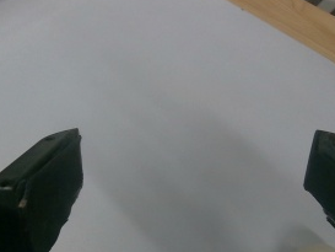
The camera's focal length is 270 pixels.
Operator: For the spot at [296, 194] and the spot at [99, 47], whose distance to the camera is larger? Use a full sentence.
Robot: Between the spot at [296, 194] and the spot at [99, 47], the more distant from the lens is the spot at [99, 47].
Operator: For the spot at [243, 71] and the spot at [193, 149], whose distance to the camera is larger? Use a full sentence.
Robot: Between the spot at [243, 71] and the spot at [193, 149], the more distant from the lens is the spot at [243, 71].
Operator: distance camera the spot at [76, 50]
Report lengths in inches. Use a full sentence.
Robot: The distance between the lens and the spot at [76, 50] is 10.9 in.
